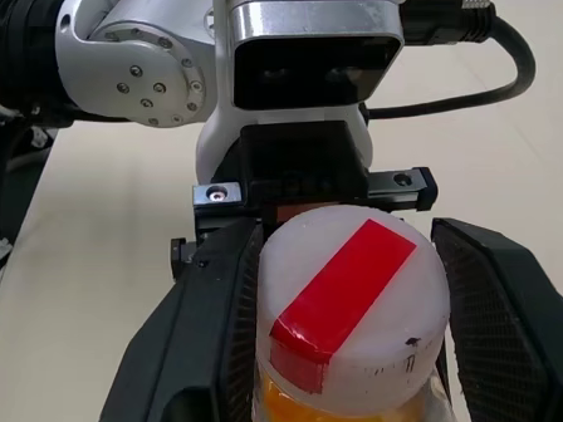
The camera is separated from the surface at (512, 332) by 6.7 cm.
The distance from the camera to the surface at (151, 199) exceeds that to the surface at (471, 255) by 26.1 cm.
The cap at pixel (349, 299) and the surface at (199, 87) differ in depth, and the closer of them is the cap at pixel (349, 299).
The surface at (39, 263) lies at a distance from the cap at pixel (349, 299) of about 26.5 cm.
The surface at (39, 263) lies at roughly 30.0 cm from the camera.
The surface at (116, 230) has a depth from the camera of 32.3 cm.
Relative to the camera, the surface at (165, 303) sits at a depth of 7.3 cm.
